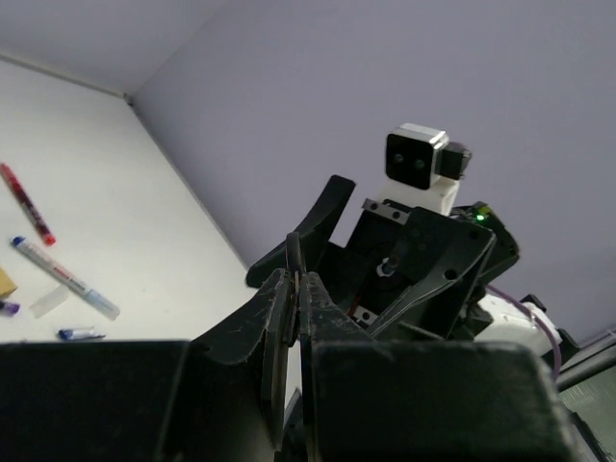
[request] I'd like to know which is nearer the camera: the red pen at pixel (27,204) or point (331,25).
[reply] Going with the red pen at pixel (27,204).
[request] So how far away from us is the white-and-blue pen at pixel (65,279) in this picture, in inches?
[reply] Depth: 16.4 inches.
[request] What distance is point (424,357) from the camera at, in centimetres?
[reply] Close to 3.3 centimetres.
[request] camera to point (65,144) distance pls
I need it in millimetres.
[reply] Roughly 569 millimetres.
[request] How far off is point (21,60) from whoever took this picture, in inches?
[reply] Around 24.1 inches.
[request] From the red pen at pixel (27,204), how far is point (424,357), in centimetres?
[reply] Roughly 53.1 centimetres.
